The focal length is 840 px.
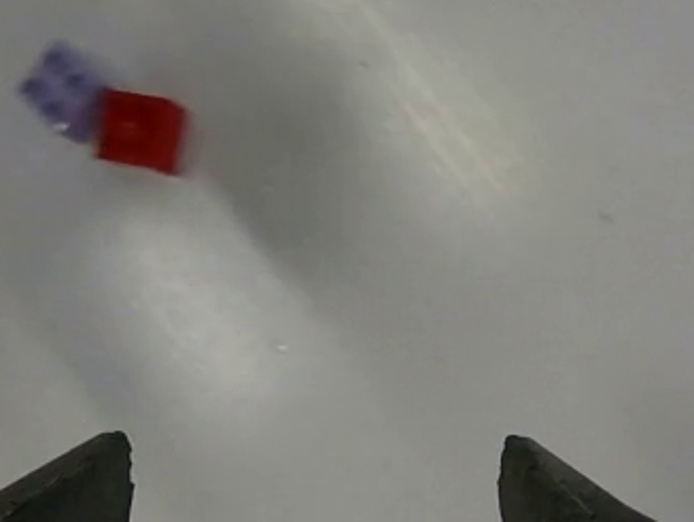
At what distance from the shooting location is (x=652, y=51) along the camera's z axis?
344mm

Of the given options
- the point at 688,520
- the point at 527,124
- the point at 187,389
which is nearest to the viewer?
the point at 688,520

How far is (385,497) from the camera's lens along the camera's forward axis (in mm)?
351

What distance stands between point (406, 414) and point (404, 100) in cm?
13.4

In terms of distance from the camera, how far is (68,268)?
397 mm

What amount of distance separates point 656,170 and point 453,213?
8.3cm

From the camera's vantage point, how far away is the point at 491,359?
0.346 meters

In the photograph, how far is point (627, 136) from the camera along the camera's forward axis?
13.50 inches

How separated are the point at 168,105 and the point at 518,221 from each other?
160 millimetres

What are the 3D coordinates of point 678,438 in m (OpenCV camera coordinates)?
(0.132, 0.071, 0.326)

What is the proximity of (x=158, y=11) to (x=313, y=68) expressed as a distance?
0.267ft

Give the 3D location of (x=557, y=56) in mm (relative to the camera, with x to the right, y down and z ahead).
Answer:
(86, -83, 353)

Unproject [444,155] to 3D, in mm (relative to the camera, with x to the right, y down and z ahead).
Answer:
(41, -44, 360)

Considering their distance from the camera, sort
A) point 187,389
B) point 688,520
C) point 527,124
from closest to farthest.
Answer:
point 688,520
point 527,124
point 187,389

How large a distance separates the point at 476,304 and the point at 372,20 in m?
0.131

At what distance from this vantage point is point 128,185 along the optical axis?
394 mm

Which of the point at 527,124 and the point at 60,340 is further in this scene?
the point at 60,340

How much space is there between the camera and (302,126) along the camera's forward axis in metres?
0.376

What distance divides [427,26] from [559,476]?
283mm

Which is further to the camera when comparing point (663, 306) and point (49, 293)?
point (49, 293)

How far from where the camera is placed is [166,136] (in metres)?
0.377

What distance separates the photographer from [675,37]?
0.342 meters

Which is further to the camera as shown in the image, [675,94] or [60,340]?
[60,340]
